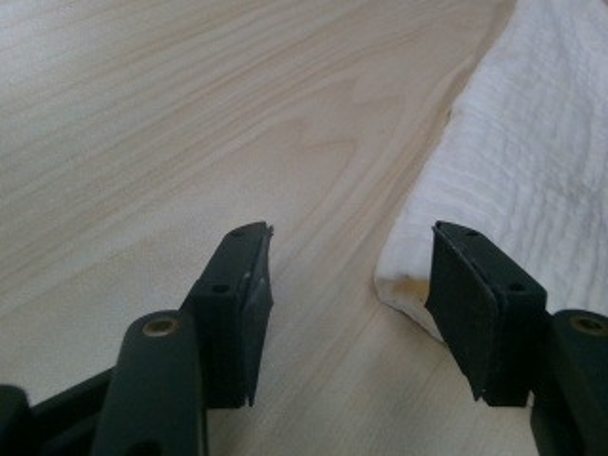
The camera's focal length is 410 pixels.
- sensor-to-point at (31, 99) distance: 14.1 cm
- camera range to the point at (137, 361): 6.0 cm
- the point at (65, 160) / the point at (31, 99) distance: 2.8 cm
